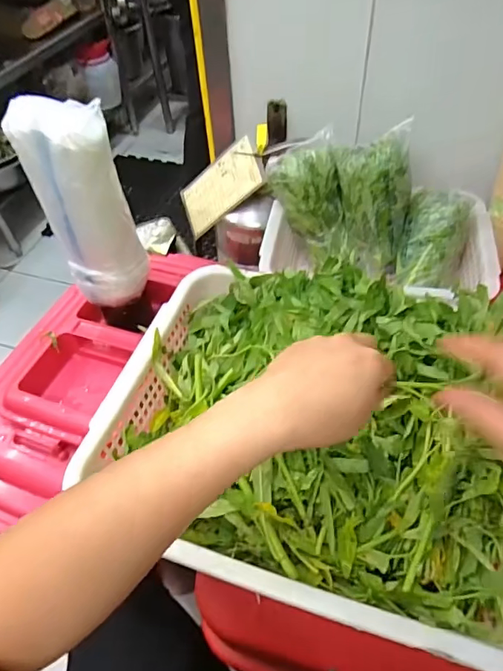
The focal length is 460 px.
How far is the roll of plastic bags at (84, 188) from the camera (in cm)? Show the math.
Opposite edges: (44, 96), (109, 306)
Physical span ≈ 25.5 cm
Apparent span = √((109 - 44)² + (306 - 96)²) = 220 px
Depth = focal length × physical span / apparent span = 460 × 25.5 / 220 = 53.3 cm
